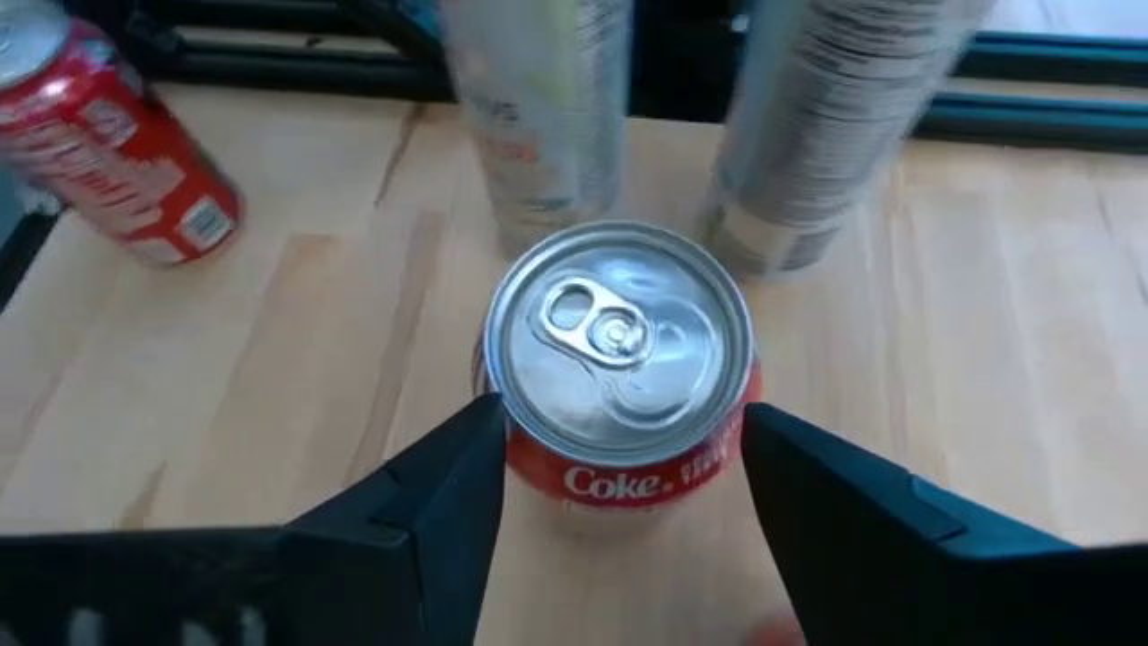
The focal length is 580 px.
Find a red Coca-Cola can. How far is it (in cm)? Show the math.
Pixel: (94, 137)
Edge pixels: (41, 184), (147, 93)
Size in pixels = sqrt((147 - 41)**2 + (184 - 93)**2) = 140 px
True size ~ 6.0 cm
Depth = focal length * true size / size in pixels = 580 * 6.0 / 140 = 24.9 cm
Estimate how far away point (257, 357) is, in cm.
30.0
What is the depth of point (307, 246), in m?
0.328
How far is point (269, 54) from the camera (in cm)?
36.9
